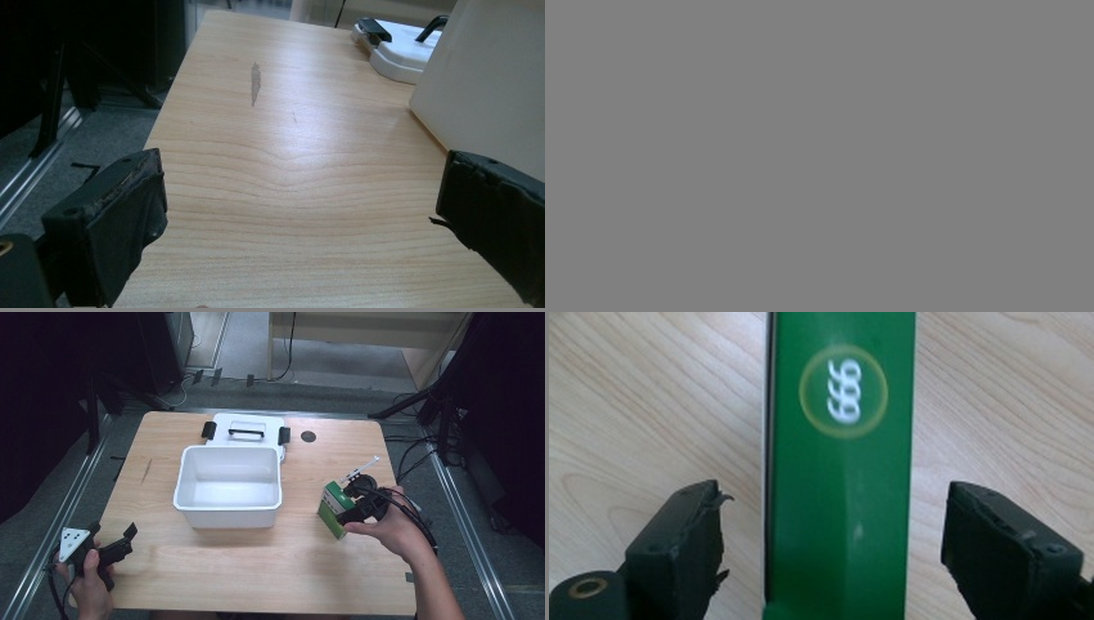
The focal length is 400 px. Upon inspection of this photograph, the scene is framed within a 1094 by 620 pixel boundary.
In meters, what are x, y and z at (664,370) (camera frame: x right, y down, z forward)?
(-0.084, -0.051, 0.211)

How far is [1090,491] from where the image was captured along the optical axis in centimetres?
23.2

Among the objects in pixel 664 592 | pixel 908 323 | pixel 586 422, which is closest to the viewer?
pixel 664 592

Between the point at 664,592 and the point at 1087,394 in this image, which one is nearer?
the point at 664,592

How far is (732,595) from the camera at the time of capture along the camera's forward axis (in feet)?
0.68

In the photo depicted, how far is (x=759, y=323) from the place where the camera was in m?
0.22

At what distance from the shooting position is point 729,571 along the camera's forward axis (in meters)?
0.21

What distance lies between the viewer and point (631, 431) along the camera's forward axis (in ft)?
0.68

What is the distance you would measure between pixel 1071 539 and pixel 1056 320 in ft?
0.41

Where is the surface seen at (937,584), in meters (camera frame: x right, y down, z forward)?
(0.064, 0.066, 0.220)

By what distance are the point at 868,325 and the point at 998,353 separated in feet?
0.57

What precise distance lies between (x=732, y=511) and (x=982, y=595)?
0.493 ft

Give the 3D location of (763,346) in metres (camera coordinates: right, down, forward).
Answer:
(-0.032, -0.065, 0.218)

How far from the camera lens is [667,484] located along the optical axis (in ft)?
0.68

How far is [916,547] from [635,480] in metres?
0.16

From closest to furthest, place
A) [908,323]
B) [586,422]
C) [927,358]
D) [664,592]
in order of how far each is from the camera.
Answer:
[664,592] < [908,323] < [586,422] < [927,358]

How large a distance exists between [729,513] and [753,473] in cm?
2.5

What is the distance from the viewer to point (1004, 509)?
8.6cm

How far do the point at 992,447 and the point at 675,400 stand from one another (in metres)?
0.18

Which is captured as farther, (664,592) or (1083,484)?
(1083,484)

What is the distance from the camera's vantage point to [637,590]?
2.65 inches

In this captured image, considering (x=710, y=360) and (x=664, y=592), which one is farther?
(x=710, y=360)

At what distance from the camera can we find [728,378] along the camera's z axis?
0.704 ft
